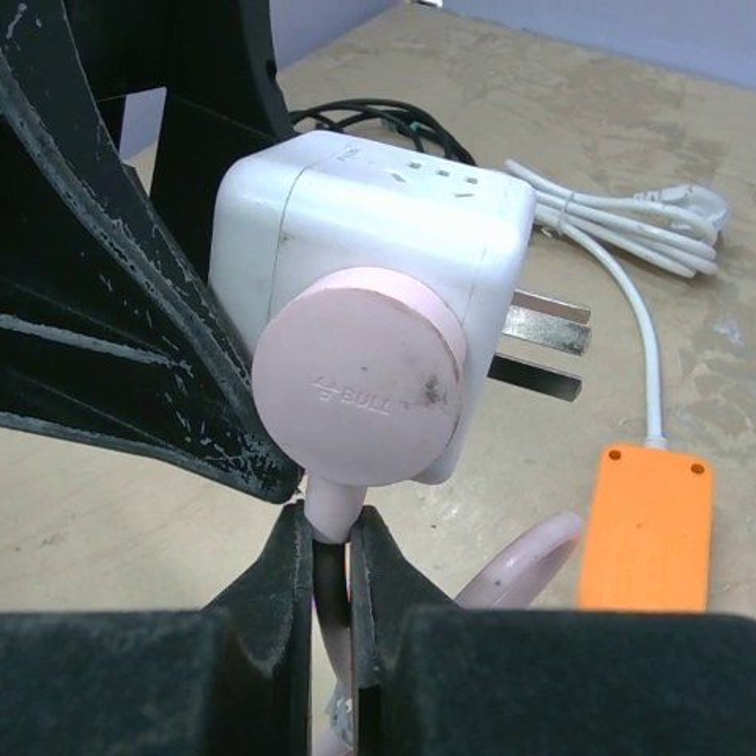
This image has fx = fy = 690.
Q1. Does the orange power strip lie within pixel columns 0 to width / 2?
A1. no

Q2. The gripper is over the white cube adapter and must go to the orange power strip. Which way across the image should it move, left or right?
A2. right

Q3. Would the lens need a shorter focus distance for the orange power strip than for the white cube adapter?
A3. no

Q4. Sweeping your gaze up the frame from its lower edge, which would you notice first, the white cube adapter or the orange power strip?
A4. the orange power strip

